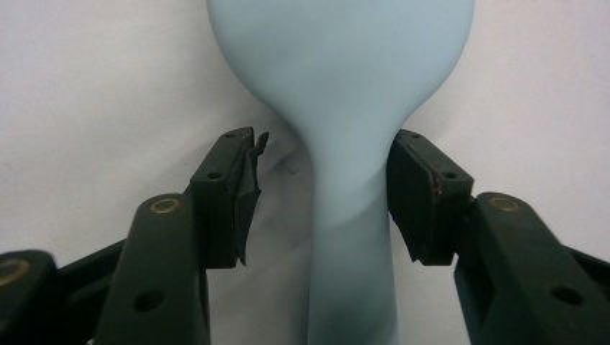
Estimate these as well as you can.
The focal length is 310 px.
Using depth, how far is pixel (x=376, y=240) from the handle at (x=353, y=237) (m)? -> About 0.006m apart.
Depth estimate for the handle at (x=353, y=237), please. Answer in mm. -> It's roughly 81mm from the lens.
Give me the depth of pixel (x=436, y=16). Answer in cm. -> It's about 7.1cm away.
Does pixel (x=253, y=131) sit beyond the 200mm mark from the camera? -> No.
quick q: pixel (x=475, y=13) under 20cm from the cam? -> Yes.
